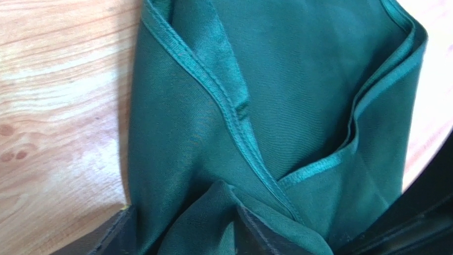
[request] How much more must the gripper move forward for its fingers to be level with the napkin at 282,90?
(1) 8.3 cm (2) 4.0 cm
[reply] (1) 8.3 cm
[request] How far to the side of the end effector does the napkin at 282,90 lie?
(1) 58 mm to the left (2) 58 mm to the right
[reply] (2) 58 mm to the right
